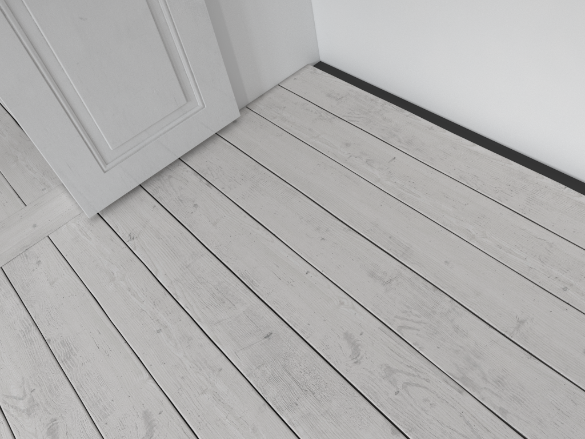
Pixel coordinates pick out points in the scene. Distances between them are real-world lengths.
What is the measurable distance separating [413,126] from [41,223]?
1.34 metres

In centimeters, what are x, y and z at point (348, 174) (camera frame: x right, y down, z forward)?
(19, -14, 167)

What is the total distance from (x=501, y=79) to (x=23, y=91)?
136 cm

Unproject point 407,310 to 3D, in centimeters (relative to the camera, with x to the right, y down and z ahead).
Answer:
(30, 24, 132)

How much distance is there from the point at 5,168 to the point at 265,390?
57.8 inches

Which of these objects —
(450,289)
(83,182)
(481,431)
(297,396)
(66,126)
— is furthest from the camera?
(83,182)

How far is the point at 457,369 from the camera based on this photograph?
1197 millimetres

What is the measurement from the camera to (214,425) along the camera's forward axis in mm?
1211

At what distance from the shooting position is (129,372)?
134 centimetres

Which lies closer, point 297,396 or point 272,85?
point 297,396

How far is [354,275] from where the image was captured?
1.42 meters

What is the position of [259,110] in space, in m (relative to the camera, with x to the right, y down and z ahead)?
(-0.13, -0.42, 1.98)

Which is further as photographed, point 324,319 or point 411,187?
point 411,187

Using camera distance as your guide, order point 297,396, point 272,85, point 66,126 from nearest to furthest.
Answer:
point 297,396
point 66,126
point 272,85

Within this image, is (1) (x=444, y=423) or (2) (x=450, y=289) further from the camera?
(2) (x=450, y=289)

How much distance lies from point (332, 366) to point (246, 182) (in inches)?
28.5

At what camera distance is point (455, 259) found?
139cm

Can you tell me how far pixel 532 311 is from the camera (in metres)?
1.26

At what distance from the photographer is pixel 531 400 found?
3.69ft

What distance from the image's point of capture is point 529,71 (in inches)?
56.1

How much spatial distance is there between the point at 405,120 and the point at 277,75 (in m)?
0.57

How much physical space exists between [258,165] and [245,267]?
431 millimetres

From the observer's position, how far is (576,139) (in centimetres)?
144
